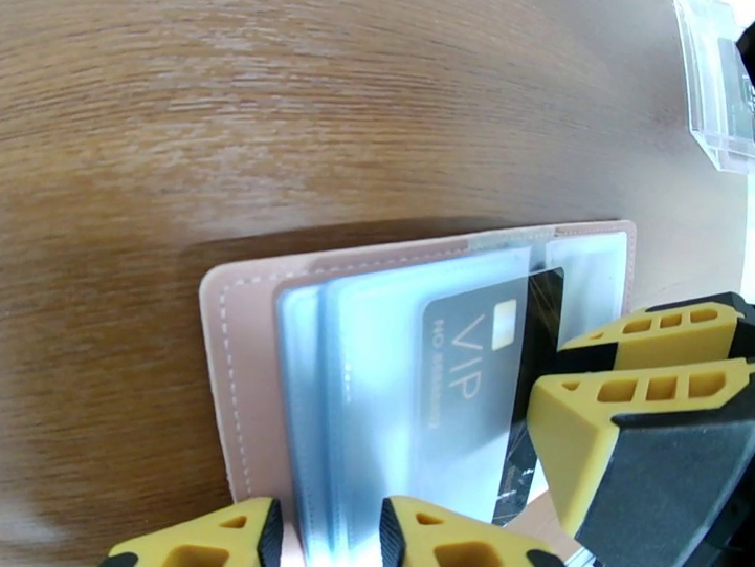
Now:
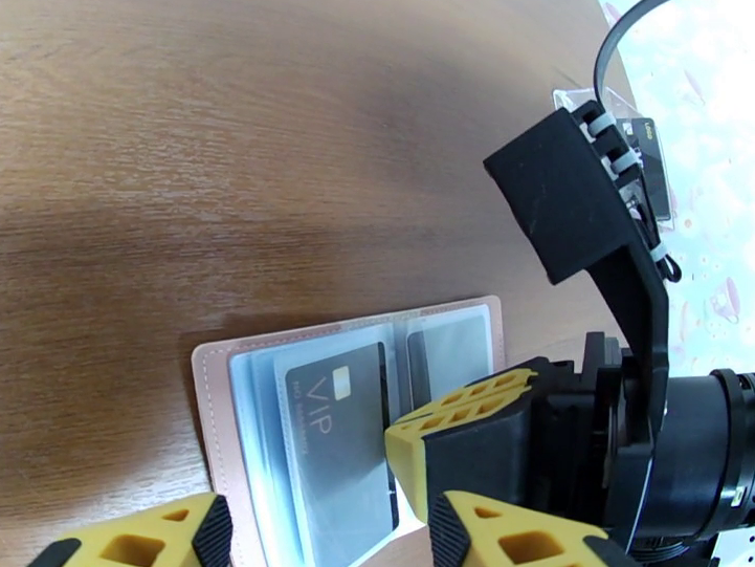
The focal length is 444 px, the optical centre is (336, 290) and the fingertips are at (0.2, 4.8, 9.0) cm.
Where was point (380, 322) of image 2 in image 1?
[518, 241]
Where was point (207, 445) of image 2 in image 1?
[223, 432]
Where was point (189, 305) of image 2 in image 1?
[183, 202]
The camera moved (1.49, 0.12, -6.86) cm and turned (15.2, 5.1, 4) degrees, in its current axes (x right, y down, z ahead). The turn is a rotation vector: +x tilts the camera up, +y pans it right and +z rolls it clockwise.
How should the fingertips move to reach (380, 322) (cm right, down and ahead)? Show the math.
In image 1: (518, 241)
Lens distortion: small
With the camera's turn undone = (518, 241) rotated by (-15.2, -5.1, -4) degrees = (474, 348)
Disparity in x = 474 - 380 = 94 px
Pixels from centre = 474 - 336 = 138 px
Depth = (focal length · move right - pixels from centre · move ahead) / disparity = (444 · 1.49 - 138 · (-6.86)) / 94 = (661.56 - (-946.68)) / 94 = 1608.24 / 94 = 17.1 cm
Right of the camera = (x - centre x) · depth / focal length = (380 - 336) · 17.1 / 444 = 1.7 cm
Down from the camera = (y - centre y) · depth / focal length = (322 - 290) · 17.1 / 444 = 1.2 cm
From the fingertips = (right, down, depth) - fingertips = (1.7, 1.2, 17.1) - (0.2, 4.8, 9.0) = (1.5, -3.6, 8.1) cm
Is that point where the fingertips would close? no
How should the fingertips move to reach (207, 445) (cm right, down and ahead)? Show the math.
In image 1: (223, 432)
Lens distortion: small
With the camera's turn undone = (223, 432) rotated by (-15.2, -5.1, -4) degrees = (177, 595)
Disparity in y = 595 - 445 = 150 px
Pixels from centre = 595 - 290 = 305 px
Depth = (focal length · move down - pixels from centre · move ahead) / disparity = (444 · 0.12 - 305 · (-6.86)) / 150 = (53.28 - (-2092.3)) / 150 = 2145.58 / 150 = 14.3 cm
Right of the camera ≈ -4.5 cm
Down from the camera ≈ 5.4 cm
From the fingertips = (right, down, depth) - fingertips = (-4.5, 5.4, 14.3) - (0.2, 4.8, 9.0) = (-4.7, 0.6, 5.3) cm
Is that point where the fingertips would close? no
